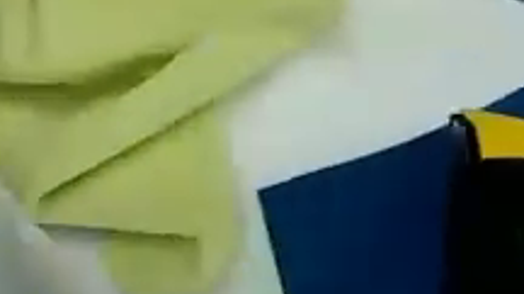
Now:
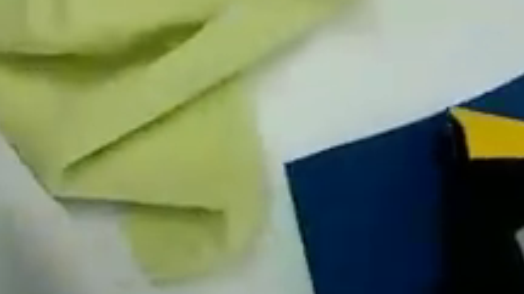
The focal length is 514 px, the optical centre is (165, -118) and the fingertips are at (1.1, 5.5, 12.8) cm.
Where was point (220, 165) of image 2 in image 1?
[194, 192]
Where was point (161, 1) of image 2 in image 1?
[137, 29]
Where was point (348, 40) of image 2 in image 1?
[323, 67]
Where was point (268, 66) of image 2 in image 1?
[242, 95]
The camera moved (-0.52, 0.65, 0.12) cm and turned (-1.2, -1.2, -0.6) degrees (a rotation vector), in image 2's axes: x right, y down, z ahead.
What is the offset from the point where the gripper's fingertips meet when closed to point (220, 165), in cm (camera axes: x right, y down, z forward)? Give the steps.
Match in image 1: (194, 192)
Lens distortion: too large to triangulate
Estimated depth ≈ 12.5 cm
Right of the camera ≈ 1.5 cm
Down from the camera ≈ 7.7 cm
Offset = (right, down, depth) − fingertips = (1.5, 7.7, 12.5) − (1.1, 5.5, 12.8) = (0.4, 2.2, -0.3) cm
Between the fingers? no
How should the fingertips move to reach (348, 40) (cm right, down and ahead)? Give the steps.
Match in image 1: (323, 67)
Lens distortion: too large to triangulate
Estimated depth ≈ 14.6 cm
Right of the camera ≈ 5.6 cm
Down from the camera ≈ 4.9 cm
Offset = (right, down, depth) − fingertips = (5.6, 4.9, 14.6) − (1.1, 5.5, 12.8) = (4.5, -0.6, 1.8) cm
Between the fingers? no
